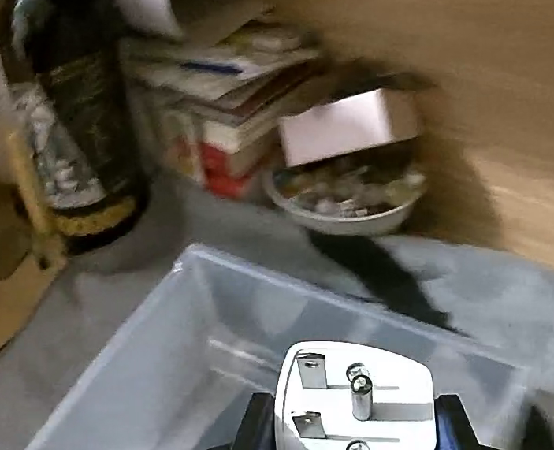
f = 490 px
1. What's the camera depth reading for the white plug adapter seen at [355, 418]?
approximately 103mm
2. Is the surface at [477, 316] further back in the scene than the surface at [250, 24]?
no
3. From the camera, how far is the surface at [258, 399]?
approximately 109mm
